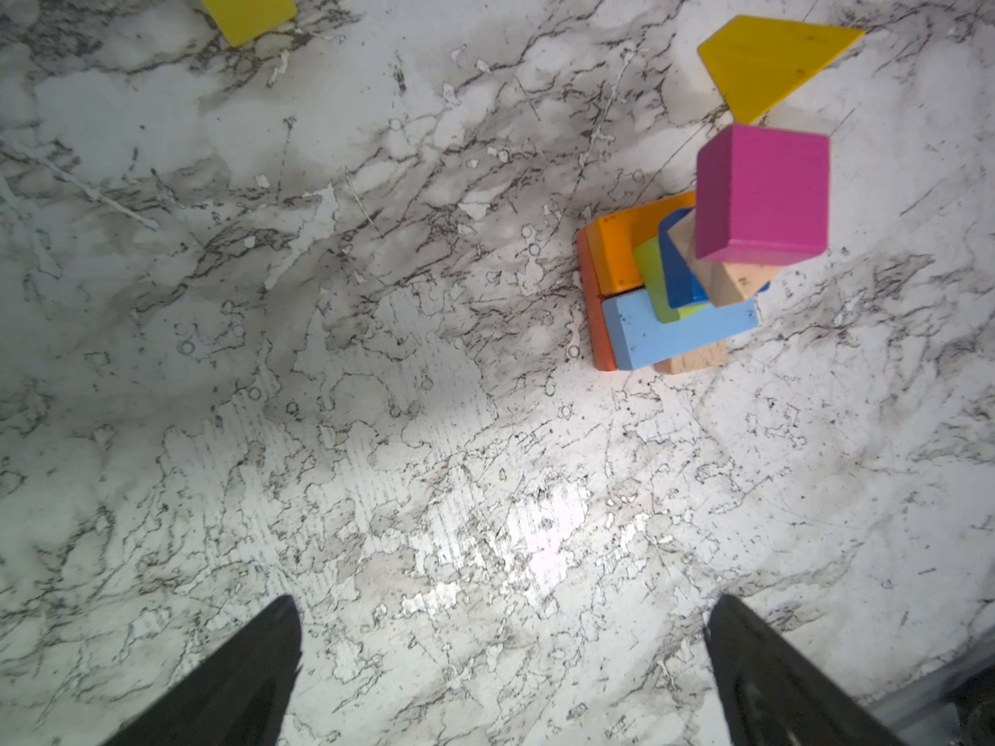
Name the object, the tower at (679, 297) or the yellow wedge at (772, 61), that is closer to the gripper's fingertips.
[a] the yellow wedge
[b] the tower
Answer:
[b] the tower
Gripper stays still; the magenta cube at (760, 193) moves. Left or right in the image to align?
[a] left
[b] right
Answer:
[a] left
Destination is the magenta cube at (760, 193). Moving the yellow wedge at (772, 61) there: closer to the camera or farther from the camera?
[a] closer
[b] farther
Answer:
[a] closer
For moving the magenta cube at (760, 193) to the yellow wedge at (772, 61), state the direction in the image: up or down.
[a] down
[b] up
Answer:
[b] up
